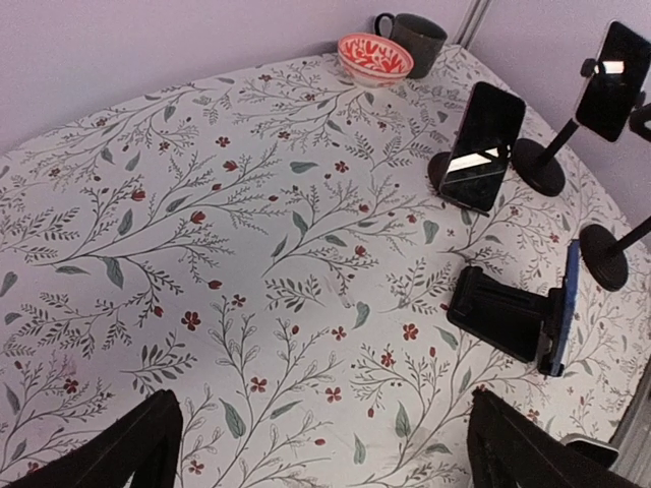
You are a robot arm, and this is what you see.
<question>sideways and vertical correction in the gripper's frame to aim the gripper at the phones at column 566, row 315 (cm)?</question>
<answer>right by 19.2 cm, down by 6.4 cm</answer>
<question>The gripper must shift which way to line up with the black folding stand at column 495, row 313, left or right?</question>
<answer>right</answer>
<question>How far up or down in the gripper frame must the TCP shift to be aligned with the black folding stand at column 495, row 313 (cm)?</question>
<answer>down by 12.2 cm</answer>
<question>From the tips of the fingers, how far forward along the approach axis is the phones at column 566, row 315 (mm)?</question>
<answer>114 mm</answer>
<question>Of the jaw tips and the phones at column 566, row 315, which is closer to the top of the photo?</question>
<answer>the phones at column 566, row 315</answer>
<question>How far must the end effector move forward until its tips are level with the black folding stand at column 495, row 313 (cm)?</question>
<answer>19.8 cm</answer>
